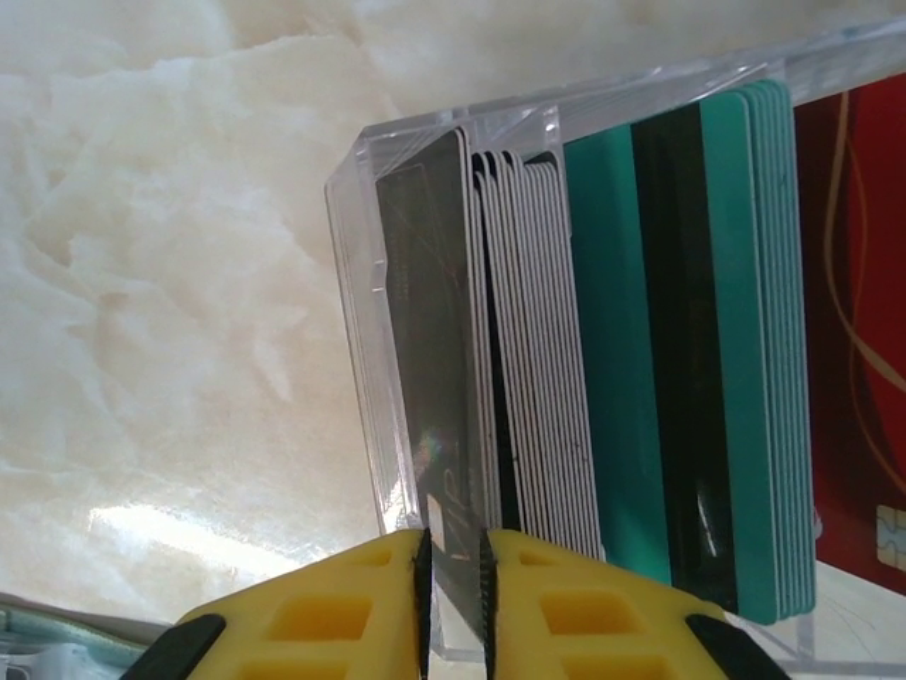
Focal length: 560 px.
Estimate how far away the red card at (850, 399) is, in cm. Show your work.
Physical span ≈ 8.4 cm
Edge pixels: (850, 91), (850, 571)
Span in the image = 571 - 91 = 480 px
Distance from the camera = focal length * physical span / span in the image = 560 * 8.4 / 480 = 9.8 cm
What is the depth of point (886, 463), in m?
0.09
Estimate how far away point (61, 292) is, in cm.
15.1
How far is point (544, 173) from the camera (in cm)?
8.6
